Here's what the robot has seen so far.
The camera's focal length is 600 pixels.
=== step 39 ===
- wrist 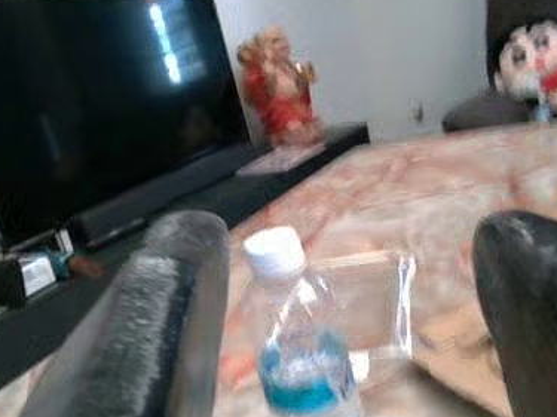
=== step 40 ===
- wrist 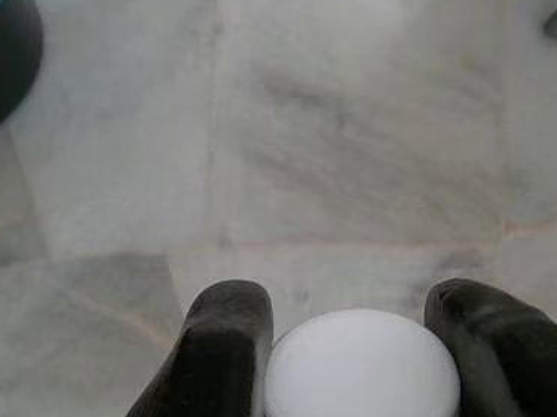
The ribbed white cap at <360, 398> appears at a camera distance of 7.6 cm.
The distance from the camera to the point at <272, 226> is 65.9 cm.
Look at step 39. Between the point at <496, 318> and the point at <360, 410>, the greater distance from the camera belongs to the point at <360, 410>.
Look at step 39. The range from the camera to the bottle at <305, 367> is 29.5 cm.
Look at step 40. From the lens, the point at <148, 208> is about 66.7 cm away.
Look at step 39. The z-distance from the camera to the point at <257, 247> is 28.7 cm.
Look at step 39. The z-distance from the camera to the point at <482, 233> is 9.8 cm.
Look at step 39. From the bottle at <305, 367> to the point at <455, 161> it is 63.7 cm.
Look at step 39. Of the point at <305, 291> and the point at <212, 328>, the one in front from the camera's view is the point at <212, 328>.
